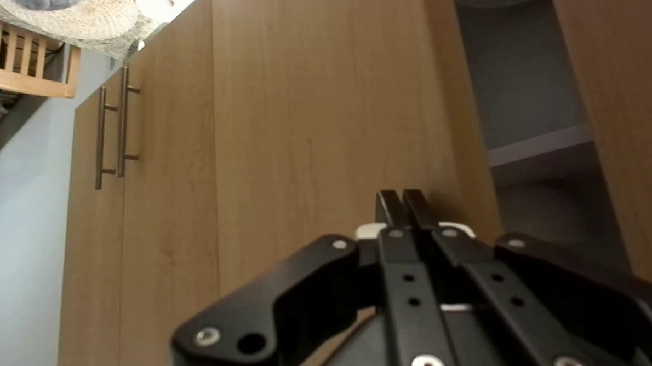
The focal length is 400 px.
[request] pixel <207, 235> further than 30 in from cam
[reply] no
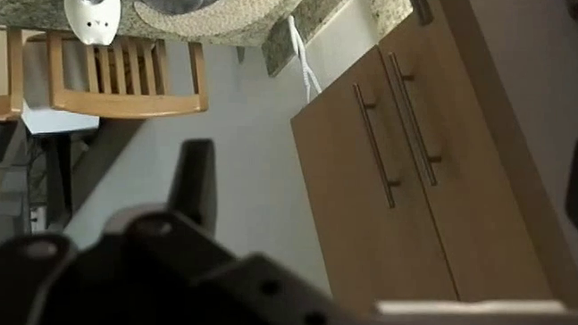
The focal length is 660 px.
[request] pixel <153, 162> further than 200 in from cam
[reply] no
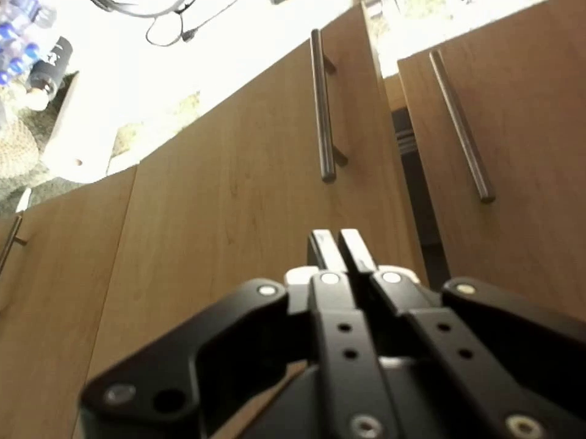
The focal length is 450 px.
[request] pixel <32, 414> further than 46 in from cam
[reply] no
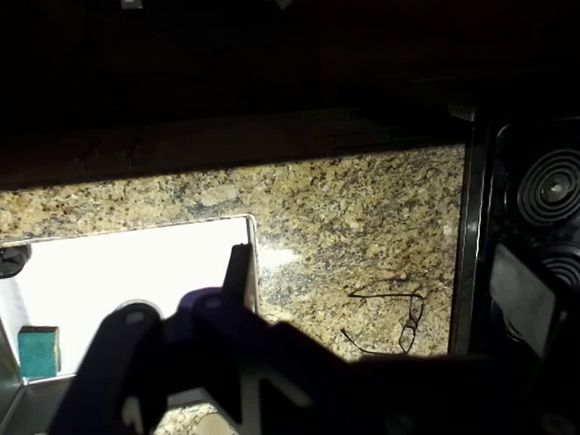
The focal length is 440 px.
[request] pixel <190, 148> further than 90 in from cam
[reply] no
